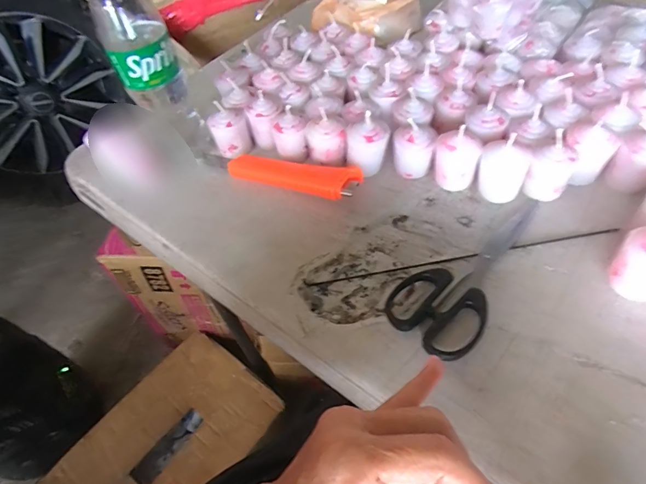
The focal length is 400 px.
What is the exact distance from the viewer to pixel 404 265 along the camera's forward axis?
32.8 cm

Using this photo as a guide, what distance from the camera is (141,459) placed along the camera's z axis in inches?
33.47

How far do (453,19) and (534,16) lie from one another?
0.307ft

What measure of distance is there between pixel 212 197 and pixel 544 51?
1.265ft

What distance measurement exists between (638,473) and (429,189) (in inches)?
9.75

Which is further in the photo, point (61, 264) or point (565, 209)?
point (61, 264)

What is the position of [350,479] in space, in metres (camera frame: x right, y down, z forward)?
(0.011, 0.098, 0.164)

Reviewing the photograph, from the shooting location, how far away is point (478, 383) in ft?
0.862

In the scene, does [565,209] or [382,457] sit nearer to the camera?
[382,457]

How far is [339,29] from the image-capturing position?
0.488 metres

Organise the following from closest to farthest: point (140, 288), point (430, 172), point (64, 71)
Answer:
1. point (430, 172)
2. point (140, 288)
3. point (64, 71)

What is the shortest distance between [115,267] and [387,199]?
0.666m

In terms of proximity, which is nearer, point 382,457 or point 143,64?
point 382,457

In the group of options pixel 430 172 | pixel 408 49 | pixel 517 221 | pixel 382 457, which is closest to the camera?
pixel 382 457

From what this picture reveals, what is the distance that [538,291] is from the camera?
298 mm

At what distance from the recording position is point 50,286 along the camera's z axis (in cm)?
135.1

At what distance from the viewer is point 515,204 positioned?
0.351 metres

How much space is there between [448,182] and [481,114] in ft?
0.224

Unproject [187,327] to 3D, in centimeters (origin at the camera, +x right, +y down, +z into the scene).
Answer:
(-33.0, 20.7, 96.6)

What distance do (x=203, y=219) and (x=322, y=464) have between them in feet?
0.904

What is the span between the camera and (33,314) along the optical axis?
52.25 inches

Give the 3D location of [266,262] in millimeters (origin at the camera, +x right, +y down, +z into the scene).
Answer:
(-48, 18, 339)

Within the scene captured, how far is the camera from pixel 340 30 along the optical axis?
1.603ft
